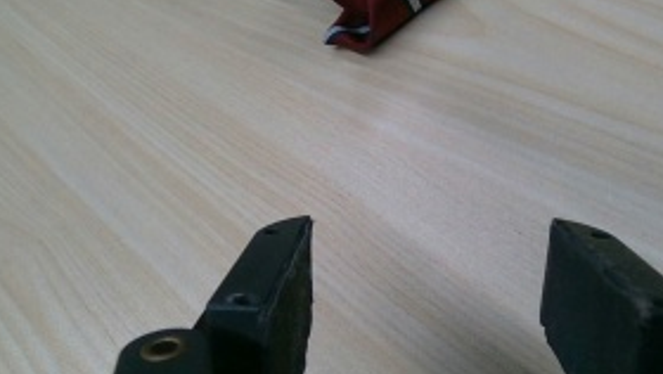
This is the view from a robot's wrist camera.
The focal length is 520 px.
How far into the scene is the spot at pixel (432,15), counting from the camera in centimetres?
Approx. 18.8 cm.
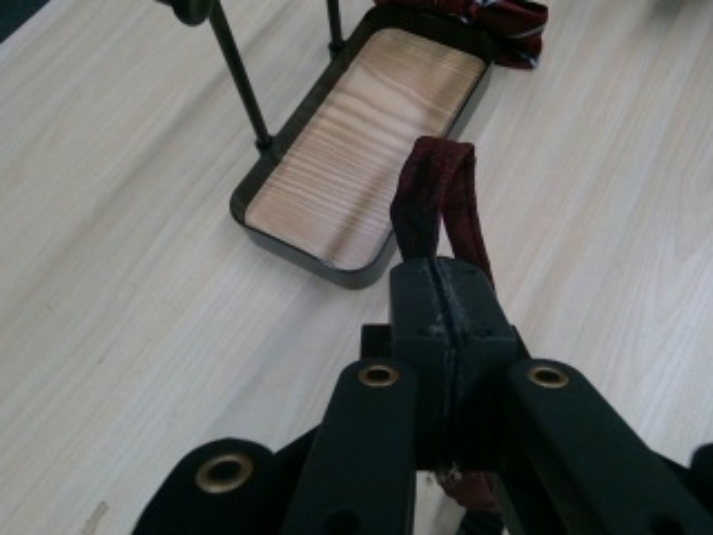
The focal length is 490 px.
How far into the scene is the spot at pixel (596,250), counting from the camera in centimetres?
Approx. 28.8 cm.
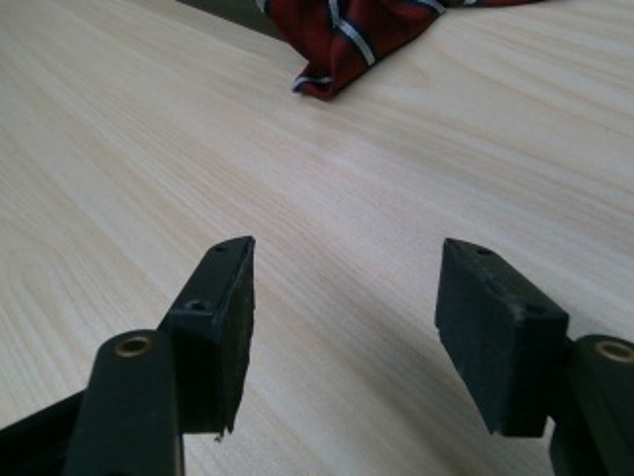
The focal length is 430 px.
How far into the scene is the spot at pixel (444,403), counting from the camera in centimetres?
Approx. 12.5 cm.
